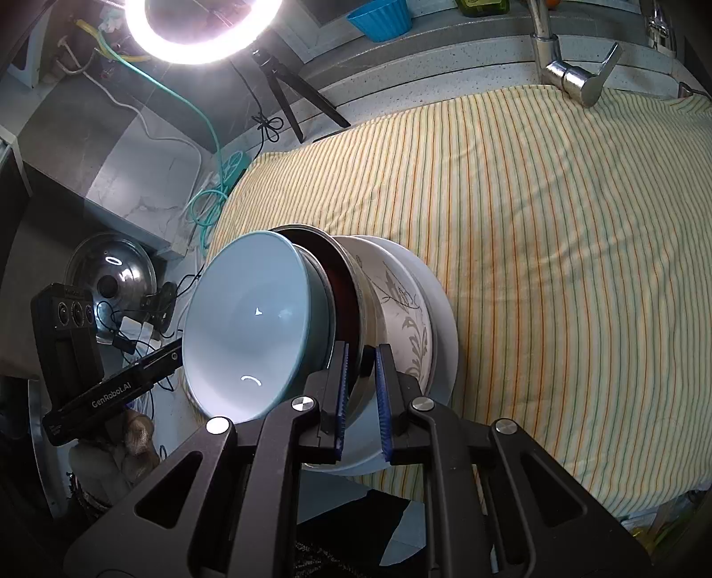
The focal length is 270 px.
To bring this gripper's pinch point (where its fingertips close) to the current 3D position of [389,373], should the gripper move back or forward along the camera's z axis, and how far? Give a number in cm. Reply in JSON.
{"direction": "back", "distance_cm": 3.5}

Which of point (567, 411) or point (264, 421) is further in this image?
point (567, 411)

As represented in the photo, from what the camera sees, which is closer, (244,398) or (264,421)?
(264,421)

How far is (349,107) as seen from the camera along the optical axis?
0.44m

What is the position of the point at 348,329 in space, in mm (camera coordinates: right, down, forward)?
(-4, 22, 124)

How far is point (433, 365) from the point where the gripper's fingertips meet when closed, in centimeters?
5.1

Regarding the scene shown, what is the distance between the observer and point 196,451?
5.3 cm

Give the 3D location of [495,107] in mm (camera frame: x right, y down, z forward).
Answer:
(156, -197, 236)

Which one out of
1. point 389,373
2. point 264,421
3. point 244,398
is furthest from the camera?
point 244,398

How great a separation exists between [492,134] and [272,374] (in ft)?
0.93

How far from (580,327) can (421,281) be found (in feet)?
0.41

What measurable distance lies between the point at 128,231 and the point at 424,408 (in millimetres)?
766

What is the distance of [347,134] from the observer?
0.35 m

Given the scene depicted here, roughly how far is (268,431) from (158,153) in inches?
29.65

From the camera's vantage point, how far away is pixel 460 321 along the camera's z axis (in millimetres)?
192

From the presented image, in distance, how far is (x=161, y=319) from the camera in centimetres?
53.0

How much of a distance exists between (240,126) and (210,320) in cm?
59.4

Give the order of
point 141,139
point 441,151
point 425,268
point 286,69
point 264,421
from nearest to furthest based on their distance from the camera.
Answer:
point 264,421, point 425,268, point 441,151, point 286,69, point 141,139

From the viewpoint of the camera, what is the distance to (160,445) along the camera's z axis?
410mm

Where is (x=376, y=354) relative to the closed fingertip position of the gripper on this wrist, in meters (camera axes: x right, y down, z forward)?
(0.007, -0.006, -0.018)

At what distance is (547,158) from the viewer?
0.616 ft

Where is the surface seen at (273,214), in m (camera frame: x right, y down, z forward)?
(-0.118, -0.095, 0.366)

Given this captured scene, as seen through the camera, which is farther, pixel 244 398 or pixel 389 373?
pixel 244 398

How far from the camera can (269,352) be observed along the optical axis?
5.48 inches

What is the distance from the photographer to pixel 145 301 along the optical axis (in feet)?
1.86

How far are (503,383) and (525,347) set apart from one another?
30 millimetres

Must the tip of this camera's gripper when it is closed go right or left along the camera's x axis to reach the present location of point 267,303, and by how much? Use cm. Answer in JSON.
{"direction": "left", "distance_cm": 5.3}
